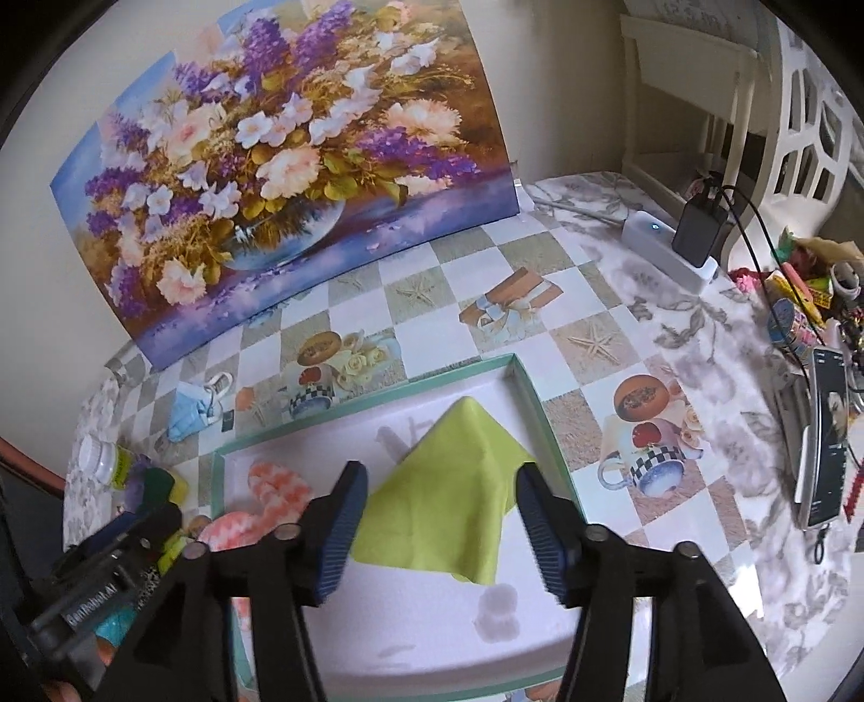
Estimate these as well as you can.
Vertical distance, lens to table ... 244 millimetres
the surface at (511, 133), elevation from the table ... 68 millimetres
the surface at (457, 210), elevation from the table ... 25 millimetres
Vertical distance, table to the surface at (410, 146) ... 113 millimetres
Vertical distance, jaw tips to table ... 115 millimetres
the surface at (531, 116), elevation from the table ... 89 millimetres
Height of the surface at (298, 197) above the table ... 106 millimetres
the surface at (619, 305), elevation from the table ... 0 millimetres
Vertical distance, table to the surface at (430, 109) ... 147 millimetres
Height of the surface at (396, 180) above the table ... 81 millimetres
